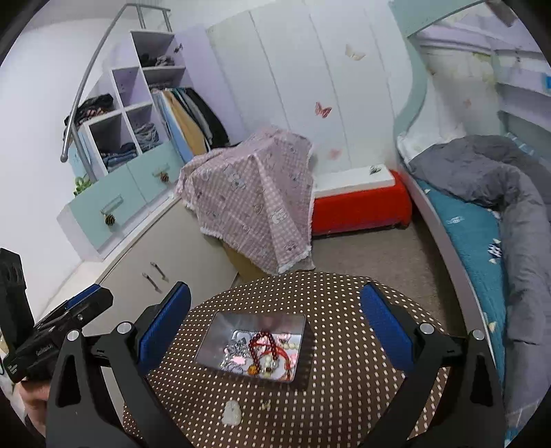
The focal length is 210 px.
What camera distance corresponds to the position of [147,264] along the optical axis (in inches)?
31.34

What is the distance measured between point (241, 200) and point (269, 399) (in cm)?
90.6

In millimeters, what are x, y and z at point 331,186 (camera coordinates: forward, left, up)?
(1403, -393, 263)

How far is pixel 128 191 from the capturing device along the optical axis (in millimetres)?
829

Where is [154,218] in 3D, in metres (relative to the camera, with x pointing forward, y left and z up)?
(0.875, 0.555, 0.030)

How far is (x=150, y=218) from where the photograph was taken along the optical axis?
2.887 ft

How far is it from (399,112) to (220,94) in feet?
4.310

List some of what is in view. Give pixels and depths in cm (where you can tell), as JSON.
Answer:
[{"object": "red bead bracelet", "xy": [263, 344]}, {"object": "tin", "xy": [214, 336], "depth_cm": 28.1}]

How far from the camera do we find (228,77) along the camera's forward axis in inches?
51.17

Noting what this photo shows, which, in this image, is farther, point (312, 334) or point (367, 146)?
point (367, 146)

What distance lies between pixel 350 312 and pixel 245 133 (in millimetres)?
1514

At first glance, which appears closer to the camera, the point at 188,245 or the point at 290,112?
the point at 188,245

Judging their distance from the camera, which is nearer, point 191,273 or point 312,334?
point 312,334

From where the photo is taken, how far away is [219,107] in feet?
4.551

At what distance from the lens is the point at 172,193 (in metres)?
1.076

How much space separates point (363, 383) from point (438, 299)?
0.990 meters

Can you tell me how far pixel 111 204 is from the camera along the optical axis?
73.5 centimetres

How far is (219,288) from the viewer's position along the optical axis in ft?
4.099
